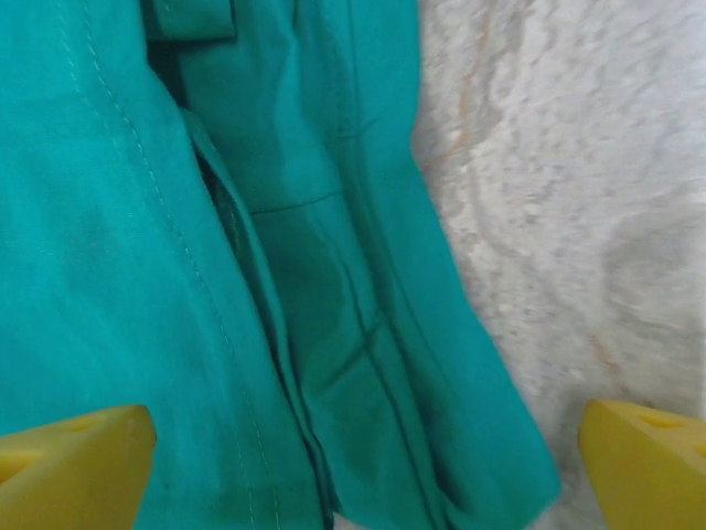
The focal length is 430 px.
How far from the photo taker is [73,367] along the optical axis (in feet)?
0.36

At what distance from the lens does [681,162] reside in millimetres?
84

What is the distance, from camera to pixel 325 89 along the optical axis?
0.329 feet

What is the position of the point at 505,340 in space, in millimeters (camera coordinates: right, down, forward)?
(34, 17, 99)

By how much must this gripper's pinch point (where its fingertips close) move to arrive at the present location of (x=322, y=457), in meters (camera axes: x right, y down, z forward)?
(-0.010, 0.011, 0.011)

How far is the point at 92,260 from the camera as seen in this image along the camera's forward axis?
10.2cm

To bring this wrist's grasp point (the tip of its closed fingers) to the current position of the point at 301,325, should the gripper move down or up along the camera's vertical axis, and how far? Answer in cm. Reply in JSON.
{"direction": "up", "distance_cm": 2.1}

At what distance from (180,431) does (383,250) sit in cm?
6.8

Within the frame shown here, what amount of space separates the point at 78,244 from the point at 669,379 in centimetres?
13.5

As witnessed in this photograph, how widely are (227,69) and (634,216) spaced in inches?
3.69

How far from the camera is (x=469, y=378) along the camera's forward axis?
0.10 metres

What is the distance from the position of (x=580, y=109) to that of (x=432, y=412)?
74mm

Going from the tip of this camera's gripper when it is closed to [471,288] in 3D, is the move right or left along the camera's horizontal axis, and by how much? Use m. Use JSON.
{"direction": "right", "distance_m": 0.025}

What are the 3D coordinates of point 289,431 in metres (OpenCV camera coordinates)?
(-0.017, 0.040, 0.104)

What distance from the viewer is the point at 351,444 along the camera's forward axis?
3.98 inches

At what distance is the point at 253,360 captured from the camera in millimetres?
102

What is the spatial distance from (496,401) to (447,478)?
0.92 inches

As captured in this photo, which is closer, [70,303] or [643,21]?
[643,21]

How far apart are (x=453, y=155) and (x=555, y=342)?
0.05m

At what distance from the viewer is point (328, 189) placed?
9.9 cm

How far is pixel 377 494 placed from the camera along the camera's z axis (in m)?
0.10

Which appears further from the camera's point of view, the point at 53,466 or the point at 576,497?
the point at 576,497

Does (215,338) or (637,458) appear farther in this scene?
(215,338)

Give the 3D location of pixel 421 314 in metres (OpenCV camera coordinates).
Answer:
(0.015, 0.011, 0.100)

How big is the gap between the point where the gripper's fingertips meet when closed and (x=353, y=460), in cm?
1.4
